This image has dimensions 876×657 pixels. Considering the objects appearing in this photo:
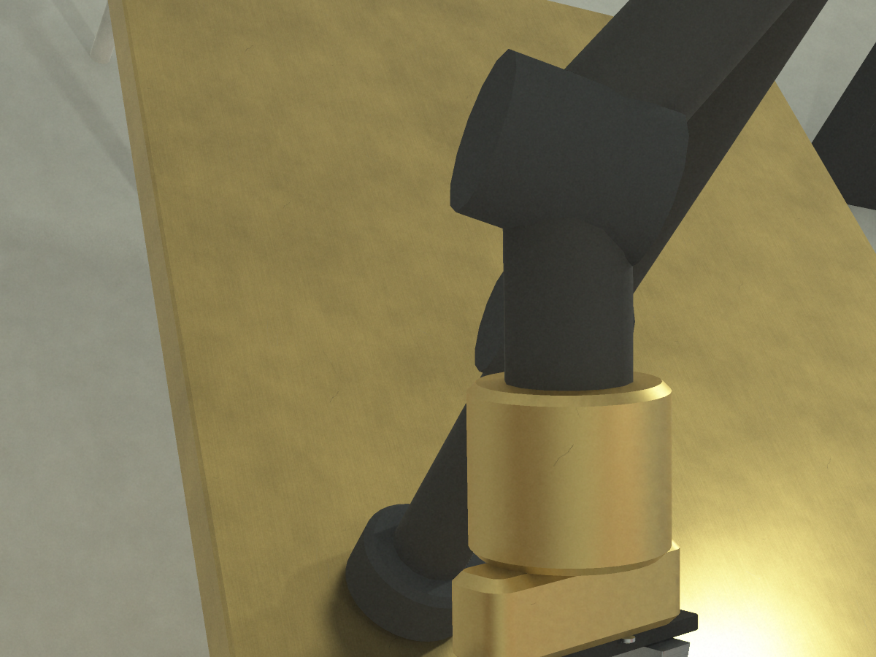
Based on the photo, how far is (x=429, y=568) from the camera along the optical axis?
3.033ft

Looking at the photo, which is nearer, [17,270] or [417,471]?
[417,471]

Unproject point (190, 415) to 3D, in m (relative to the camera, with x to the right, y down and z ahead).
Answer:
(-0.136, 0.048, 1.005)

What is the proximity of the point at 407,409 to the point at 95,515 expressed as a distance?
0.875m

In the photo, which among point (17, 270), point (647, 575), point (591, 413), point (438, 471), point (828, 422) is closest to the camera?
point (591, 413)

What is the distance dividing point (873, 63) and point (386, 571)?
2.142m

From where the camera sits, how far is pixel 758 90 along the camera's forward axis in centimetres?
73.1

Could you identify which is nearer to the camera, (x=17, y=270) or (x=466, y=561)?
(x=466, y=561)

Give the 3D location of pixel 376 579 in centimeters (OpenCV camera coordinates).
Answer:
(-3.1, 12.7, 92.5)

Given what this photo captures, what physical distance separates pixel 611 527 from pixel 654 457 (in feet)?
0.086

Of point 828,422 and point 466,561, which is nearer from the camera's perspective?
point 466,561

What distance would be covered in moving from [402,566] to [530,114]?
0.428 meters

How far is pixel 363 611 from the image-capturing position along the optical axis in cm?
93.7

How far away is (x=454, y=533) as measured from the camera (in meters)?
0.908

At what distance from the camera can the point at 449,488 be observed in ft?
2.938

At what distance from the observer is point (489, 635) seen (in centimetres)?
55.7

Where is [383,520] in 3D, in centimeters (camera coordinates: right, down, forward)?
(-2.8, 9.9, 94.8)

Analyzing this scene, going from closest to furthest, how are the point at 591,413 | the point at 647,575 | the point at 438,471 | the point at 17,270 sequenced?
the point at 591,413 < the point at 647,575 < the point at 438,471 < the point at 17,270

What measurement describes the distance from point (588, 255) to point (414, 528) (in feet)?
1.265

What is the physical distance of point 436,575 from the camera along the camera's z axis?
92.8 cm

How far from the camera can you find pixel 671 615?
607mm

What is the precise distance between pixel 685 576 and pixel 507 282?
530 millimetres

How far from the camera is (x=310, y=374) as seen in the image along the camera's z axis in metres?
1.067
